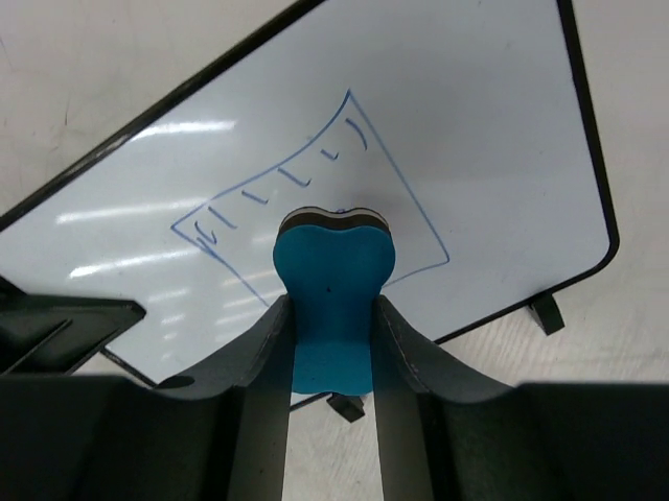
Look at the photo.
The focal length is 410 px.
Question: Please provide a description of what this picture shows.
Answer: A dark gripper holds a teal object with a layered brown and pale edge above a white board with a black border, on which a quadrilateral and several short strokes have been drawn in blue.

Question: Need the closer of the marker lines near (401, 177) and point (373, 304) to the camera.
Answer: point (373, 304)

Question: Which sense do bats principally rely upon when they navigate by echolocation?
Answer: Bats principally rely upon their sense of hearing when they navigate by echolocation.

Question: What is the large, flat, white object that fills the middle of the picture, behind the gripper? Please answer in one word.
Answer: Whiteboard

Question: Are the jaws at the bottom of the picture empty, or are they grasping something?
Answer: The jaws are grasping an object.

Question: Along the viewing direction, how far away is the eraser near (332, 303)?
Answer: approx. 14.2 centimeters

